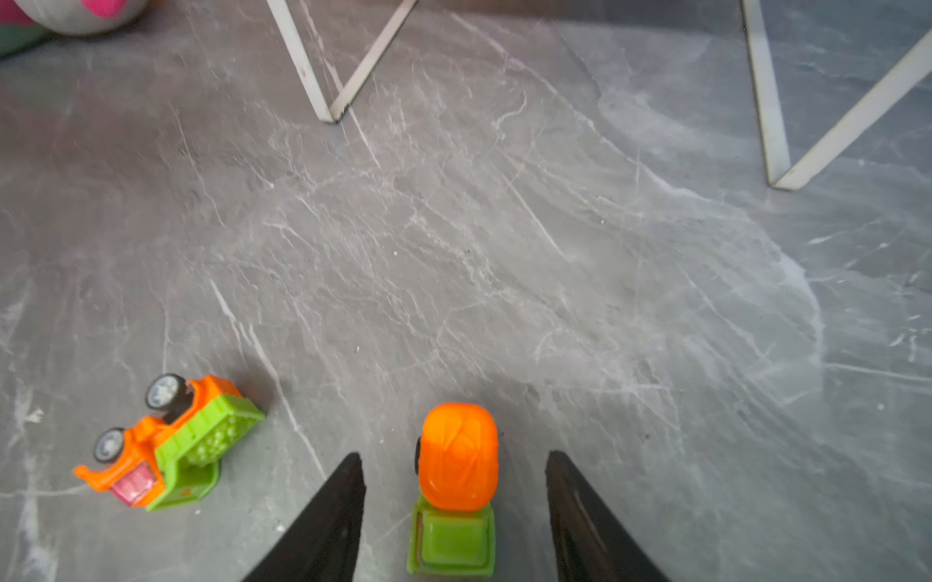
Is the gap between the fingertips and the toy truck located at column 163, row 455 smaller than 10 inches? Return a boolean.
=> True
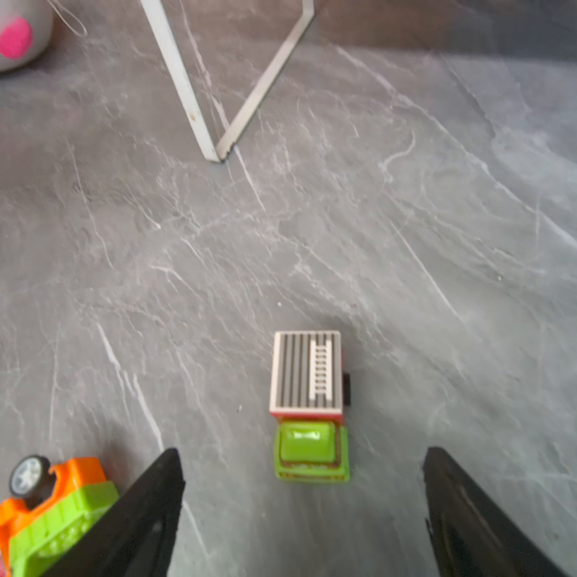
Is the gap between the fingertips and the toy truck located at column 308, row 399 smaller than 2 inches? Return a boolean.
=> True
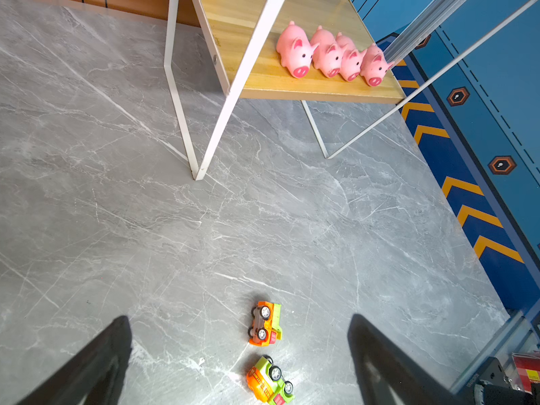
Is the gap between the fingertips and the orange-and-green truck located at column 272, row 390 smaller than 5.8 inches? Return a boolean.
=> False
